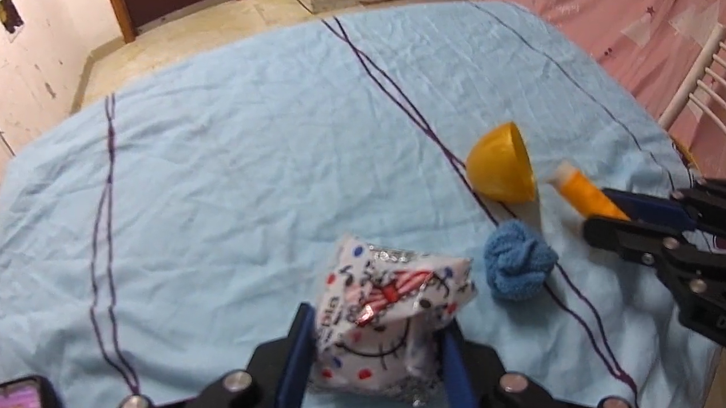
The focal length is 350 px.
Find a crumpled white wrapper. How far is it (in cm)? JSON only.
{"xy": [390, 324], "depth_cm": 9.5}
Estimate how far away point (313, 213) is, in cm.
17.3
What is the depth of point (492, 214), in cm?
17.7
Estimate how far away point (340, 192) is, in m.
0.18
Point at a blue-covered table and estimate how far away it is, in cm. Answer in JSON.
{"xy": [233, 193], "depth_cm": 17.8}
